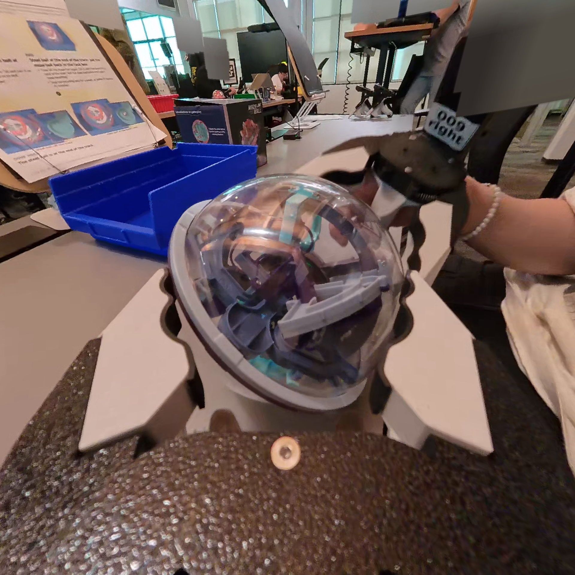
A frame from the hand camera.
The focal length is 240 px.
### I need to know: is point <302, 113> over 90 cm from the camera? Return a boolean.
true

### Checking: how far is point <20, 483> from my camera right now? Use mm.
It's about 49 mm away.

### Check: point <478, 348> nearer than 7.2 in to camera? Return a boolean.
true

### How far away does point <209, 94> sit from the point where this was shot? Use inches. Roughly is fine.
That's 135 in.

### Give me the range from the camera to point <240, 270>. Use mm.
Roughly 111 mm from the viewpoint.

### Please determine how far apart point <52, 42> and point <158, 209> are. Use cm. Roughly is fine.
About 40 cm apart.

